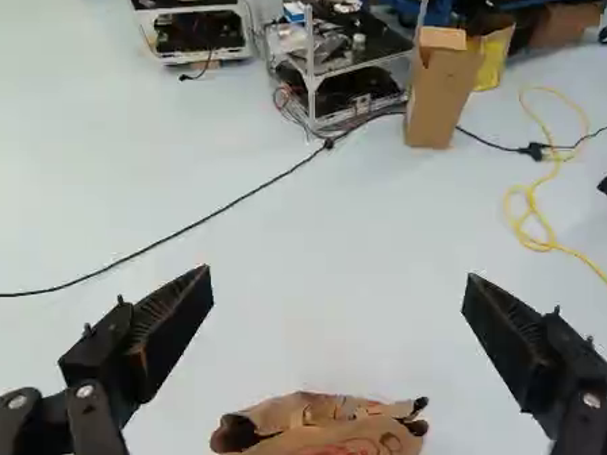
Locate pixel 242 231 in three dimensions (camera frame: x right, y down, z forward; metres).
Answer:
(-0.216, 0.012, 1.193)

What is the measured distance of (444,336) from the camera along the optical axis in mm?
939

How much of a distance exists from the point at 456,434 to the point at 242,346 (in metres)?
0.605

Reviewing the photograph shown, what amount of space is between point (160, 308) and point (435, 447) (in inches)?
35.89

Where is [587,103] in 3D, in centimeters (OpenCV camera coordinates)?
(154.6, -67.6, 155.7)

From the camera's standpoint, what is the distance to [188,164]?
1.404m

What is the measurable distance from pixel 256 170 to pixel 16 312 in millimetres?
878

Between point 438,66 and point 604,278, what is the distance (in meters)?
0.941

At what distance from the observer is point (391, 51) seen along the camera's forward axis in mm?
1300

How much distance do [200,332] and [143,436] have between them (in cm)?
26.4

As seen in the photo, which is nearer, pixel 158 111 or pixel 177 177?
pixel 177 177

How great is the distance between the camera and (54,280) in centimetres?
111.3

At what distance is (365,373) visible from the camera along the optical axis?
0.901m

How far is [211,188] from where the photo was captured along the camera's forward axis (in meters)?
1.318

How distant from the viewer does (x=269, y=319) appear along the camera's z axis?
100.5 centimetres

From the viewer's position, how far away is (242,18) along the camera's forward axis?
1.794 metres

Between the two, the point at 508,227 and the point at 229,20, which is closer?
the point at 508,227

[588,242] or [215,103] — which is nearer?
[588,242]

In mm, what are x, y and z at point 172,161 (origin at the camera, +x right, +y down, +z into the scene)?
(-554, -285, 1417)

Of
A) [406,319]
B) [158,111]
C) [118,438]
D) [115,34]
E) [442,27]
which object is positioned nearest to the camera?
[118,438]

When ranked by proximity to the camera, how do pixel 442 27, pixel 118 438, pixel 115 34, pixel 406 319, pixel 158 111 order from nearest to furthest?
pixel 118 438
pixel 406 319
pixel 442 27
pixel 158 111
pixel 115 34

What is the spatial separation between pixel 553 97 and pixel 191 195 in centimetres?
192.2

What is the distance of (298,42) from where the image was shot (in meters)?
1.297
